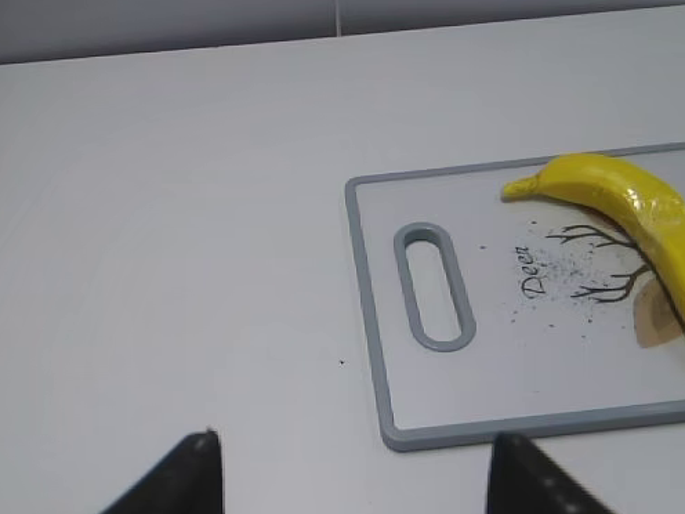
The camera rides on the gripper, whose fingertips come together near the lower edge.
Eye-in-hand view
Work out how far the plastic banana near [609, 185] is from the camera's viewpoint. Give it in inches. Round it. About 18 inches.
Work out how far the cutting board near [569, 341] is from the camera's viewpoint. Give it in inches. Round it. About 16 inches.
Work out how far the grey handle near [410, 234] is from the camera's viewpoint. Give it in inches. Round it. About 19 inches.
Compared with the jaws, is the plastic banana on the left or the right? Right.
Left or right of the claw is the cutting board? Right.
